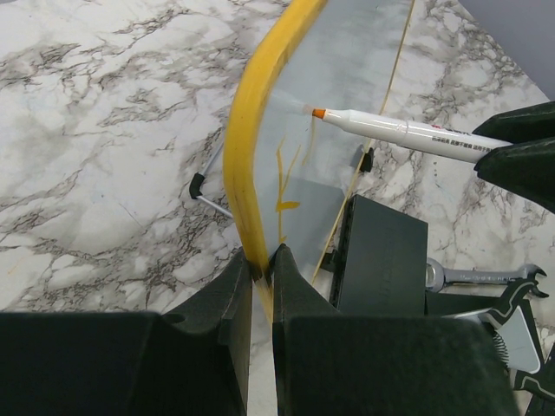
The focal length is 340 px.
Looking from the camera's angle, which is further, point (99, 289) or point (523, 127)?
point (99, 289)

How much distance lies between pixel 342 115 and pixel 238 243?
239 millimetres

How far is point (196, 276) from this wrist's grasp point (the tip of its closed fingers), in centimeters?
18.5

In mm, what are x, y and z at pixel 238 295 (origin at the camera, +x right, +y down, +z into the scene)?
(-11, 23, 92)

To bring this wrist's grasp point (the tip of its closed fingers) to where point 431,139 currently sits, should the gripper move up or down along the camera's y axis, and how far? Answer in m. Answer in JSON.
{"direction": "up", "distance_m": 0.045}

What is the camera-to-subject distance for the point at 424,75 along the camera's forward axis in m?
0.541

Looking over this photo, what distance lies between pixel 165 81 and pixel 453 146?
340 mm

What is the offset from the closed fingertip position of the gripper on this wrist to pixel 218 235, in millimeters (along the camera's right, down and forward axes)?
(-54, 4, 187)

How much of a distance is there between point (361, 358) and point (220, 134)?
14.41 inches

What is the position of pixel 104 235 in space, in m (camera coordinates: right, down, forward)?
(-0.156, 0.020, 0.300)

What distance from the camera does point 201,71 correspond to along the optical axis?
1.300ft

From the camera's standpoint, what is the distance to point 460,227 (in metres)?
0.451

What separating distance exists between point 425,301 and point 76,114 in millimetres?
404

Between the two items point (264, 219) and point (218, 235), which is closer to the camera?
point (264, 219)

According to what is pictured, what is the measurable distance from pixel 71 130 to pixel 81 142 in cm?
1.5

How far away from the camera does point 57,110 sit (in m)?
0.323

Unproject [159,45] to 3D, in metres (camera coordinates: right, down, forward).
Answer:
(-0.140, -0.193, 0.389)

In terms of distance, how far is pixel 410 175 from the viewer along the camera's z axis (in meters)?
0.454

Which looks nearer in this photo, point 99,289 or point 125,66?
point 99,289

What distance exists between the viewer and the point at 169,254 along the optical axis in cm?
31.4

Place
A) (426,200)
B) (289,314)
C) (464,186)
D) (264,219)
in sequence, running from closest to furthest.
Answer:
(289,314) → (264,219) → (426,200) → (464,186)

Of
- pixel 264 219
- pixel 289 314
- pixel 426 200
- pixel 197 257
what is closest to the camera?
pixel 289 314

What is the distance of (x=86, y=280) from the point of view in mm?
283

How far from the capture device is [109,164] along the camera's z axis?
1.059 ft

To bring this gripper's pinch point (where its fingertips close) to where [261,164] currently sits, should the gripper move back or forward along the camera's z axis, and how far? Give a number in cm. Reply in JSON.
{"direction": "back", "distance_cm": 5.7}

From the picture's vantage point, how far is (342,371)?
0.031 metres

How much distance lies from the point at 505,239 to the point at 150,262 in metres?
0.465
